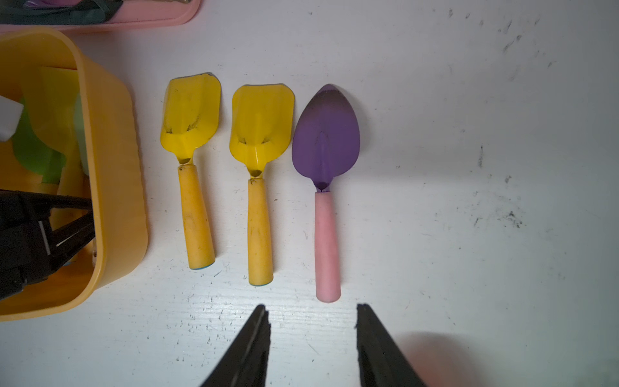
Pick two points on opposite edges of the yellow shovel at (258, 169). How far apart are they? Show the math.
Actual size ≈ 19.9 cm
Opposite edges: (252, 284), (264, 85)
Size in pixels = √((264 - 252)² + (284 - 85)²) = 199 px
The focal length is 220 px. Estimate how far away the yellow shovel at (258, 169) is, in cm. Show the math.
Distance from the camera = focal length · actual size / size in pixels = 220 · 19.9 / 199 = 22.0 cm
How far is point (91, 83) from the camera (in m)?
0.200
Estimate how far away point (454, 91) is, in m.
0.233
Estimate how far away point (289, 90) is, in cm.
24.1
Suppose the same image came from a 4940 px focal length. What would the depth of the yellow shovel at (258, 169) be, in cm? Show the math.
Distance from the camera = focal length · actual size / size in pixels = 4940 · 19.9 / 199 = 494.0 cm
